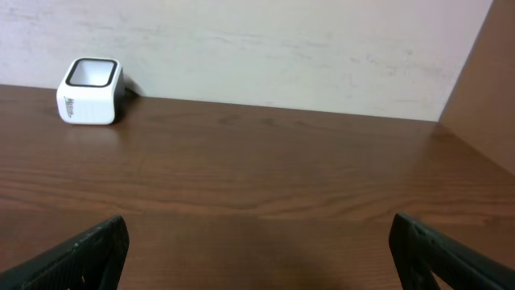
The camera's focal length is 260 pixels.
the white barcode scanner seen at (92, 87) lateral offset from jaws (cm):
left: 27
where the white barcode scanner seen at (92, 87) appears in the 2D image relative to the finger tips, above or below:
above
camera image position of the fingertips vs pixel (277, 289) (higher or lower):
higher
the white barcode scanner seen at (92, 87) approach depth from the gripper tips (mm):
351
